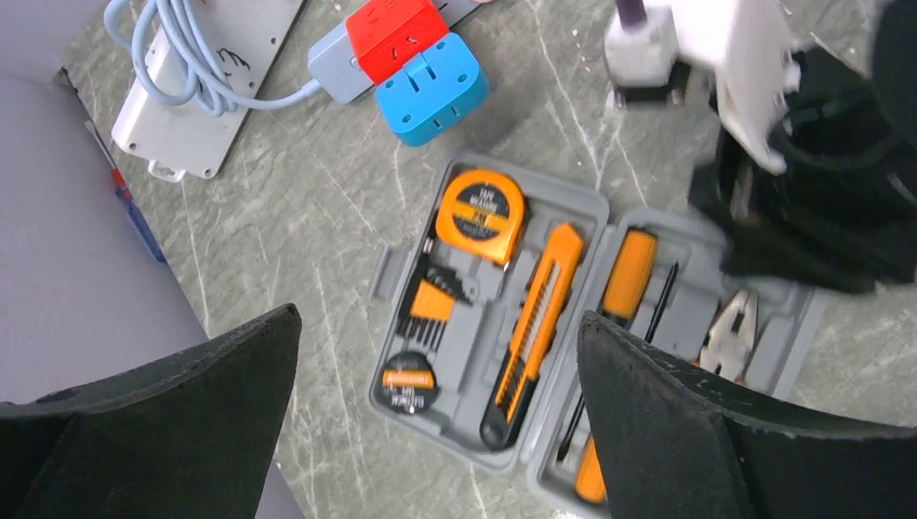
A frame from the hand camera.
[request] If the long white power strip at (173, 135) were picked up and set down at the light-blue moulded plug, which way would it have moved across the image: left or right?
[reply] right
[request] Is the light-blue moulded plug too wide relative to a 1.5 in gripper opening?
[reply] yes
